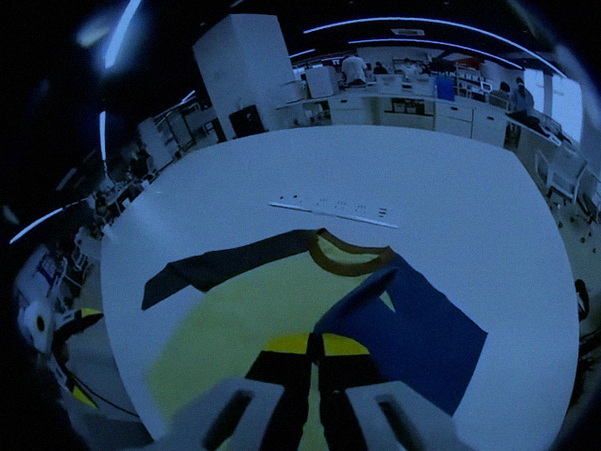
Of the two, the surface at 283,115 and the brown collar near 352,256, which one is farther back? The surface at 283,115
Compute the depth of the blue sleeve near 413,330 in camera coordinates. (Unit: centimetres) About 19.4 centimetres
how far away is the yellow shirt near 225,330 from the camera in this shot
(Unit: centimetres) About 25.2 centimetres
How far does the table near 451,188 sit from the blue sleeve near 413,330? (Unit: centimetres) About 33.6 centimetres
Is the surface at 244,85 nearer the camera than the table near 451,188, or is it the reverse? The table near 451,188
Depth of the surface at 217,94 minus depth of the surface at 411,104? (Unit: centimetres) About -102.9 centimetres
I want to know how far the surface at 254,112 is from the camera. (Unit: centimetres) About 211.8 centimetres
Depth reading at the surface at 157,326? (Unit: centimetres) About 27.6 centimetres
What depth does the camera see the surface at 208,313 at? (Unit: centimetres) About 27.5 centimetres
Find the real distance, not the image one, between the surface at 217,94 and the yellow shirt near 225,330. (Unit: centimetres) About 329.3 centimetres
